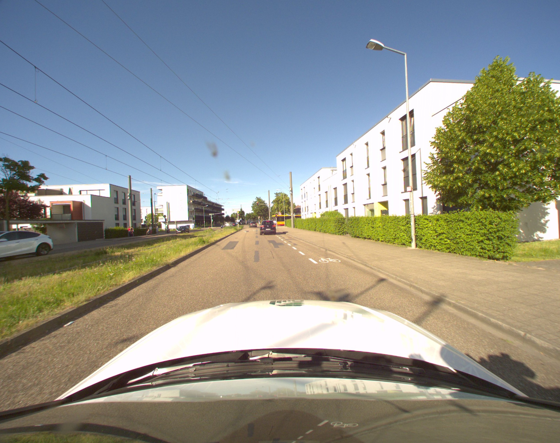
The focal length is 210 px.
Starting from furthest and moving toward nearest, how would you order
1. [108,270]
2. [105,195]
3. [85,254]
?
[105,195], [85,254], [108,270]

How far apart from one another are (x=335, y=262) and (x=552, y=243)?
332 inches

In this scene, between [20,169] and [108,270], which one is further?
[20,169]

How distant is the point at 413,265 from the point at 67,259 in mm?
14459

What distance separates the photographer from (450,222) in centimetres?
743

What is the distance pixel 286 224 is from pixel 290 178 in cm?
1357

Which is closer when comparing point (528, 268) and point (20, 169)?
point (528, 268)

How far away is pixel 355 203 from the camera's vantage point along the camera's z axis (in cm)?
2180

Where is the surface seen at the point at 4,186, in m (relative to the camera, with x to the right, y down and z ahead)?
(-17.98, -2.12, 13.50)

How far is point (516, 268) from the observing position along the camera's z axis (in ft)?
16.5

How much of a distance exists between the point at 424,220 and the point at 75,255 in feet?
57.8

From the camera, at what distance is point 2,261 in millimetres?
10578

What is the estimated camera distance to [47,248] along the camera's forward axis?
43.0 feet

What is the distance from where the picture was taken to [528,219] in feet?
30.2

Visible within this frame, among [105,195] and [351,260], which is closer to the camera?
[351,260]

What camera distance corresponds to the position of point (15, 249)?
37.1 feet

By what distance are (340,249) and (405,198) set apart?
845 centimetres

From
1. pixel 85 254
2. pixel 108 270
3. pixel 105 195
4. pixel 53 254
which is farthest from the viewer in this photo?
pixel 105 195

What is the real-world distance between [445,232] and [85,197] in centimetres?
4279

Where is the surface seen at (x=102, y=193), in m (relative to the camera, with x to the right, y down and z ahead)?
(-30.76, -4.41, 35.56)

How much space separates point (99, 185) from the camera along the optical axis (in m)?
35.3

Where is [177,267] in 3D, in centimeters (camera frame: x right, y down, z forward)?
(-363, 160, 713)

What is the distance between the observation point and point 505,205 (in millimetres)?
7629
